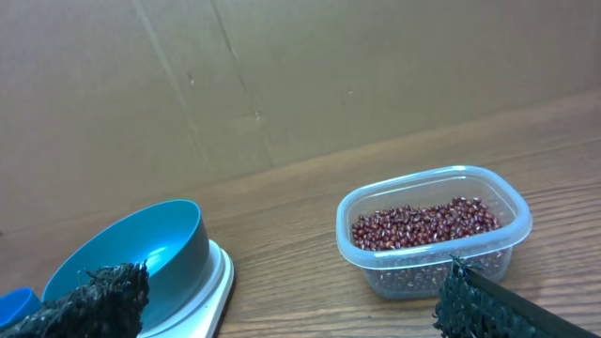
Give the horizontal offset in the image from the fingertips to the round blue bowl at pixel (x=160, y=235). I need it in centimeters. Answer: left: 18.6
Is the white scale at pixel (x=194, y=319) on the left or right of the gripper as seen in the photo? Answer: left
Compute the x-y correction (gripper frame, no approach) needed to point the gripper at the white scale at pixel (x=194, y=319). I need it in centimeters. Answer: left: 10.8, down: 20.3
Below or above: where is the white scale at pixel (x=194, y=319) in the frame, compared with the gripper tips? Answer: below
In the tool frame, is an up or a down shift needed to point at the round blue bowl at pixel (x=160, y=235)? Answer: down
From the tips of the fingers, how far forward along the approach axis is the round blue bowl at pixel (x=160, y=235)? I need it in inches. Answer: 10.2
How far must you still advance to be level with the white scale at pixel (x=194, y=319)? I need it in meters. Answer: 0.148
